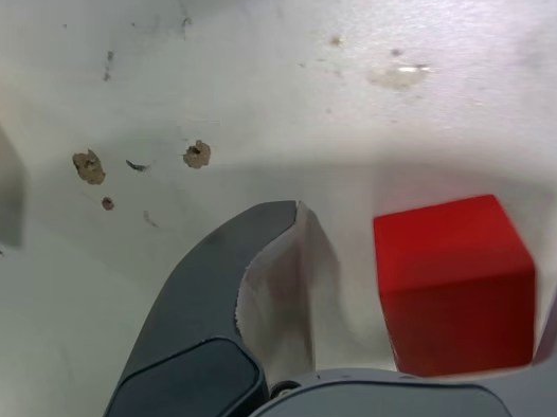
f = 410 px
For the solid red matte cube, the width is four centimetres.
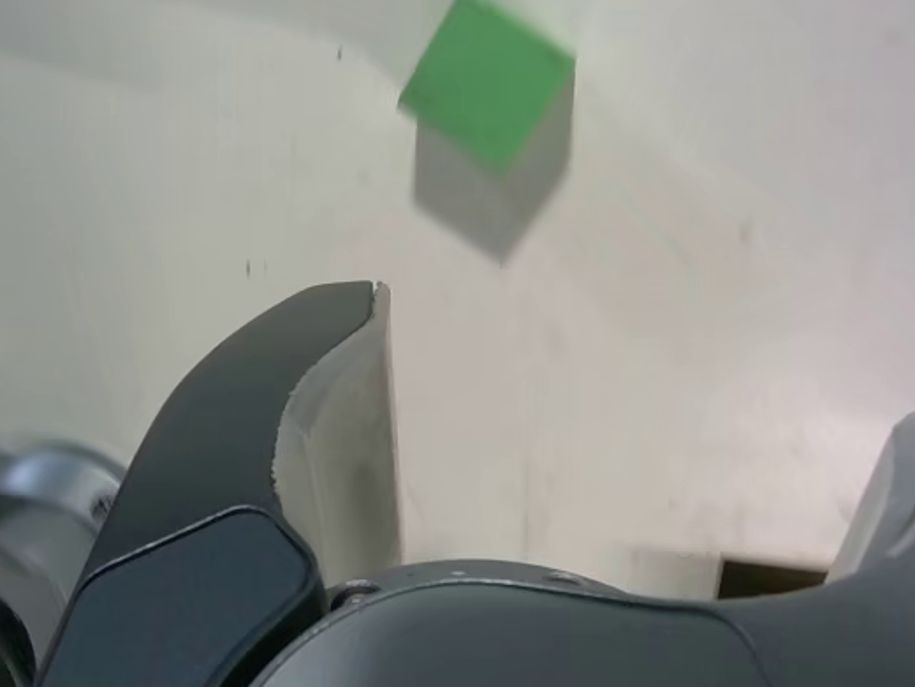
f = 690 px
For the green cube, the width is four centimetres.
